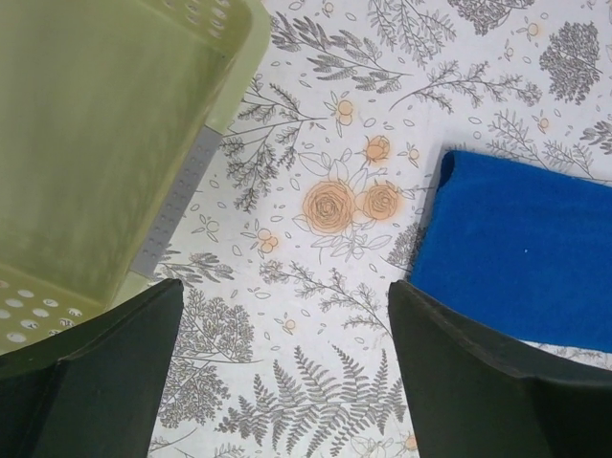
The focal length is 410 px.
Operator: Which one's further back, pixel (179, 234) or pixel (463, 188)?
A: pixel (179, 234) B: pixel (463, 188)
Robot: B
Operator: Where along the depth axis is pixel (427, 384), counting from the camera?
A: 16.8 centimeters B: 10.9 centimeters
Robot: B
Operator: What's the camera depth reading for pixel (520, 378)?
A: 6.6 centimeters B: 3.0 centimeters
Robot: A
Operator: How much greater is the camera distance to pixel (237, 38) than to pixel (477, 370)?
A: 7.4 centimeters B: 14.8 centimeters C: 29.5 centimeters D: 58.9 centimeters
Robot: B
